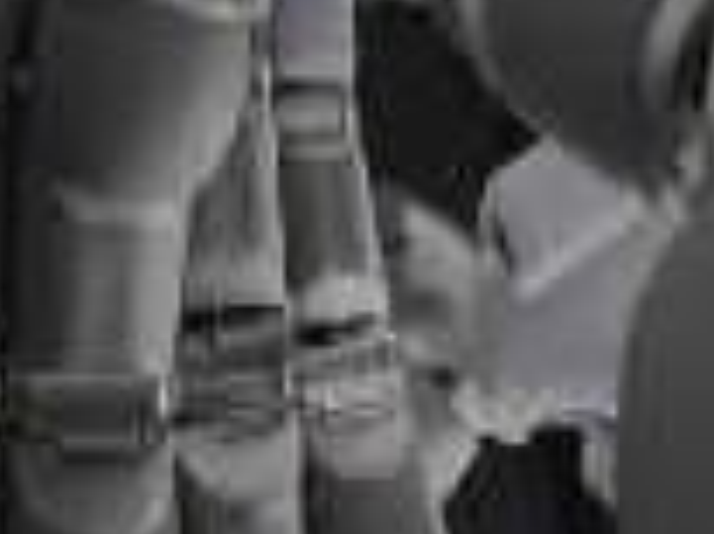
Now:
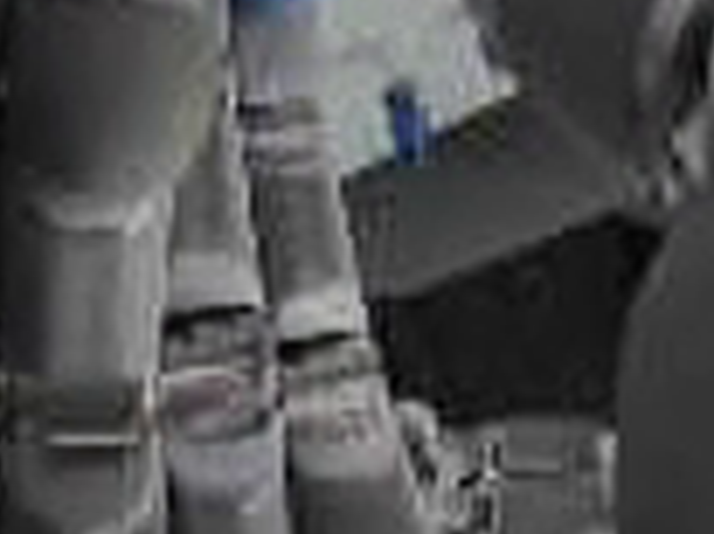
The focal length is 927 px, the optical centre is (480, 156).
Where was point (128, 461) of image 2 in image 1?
moved
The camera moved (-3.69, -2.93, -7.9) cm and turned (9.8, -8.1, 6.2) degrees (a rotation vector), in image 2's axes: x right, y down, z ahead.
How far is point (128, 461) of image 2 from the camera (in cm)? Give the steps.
In image 1: it moved, so can't triangulate
Depth ≈ 8.0 cm
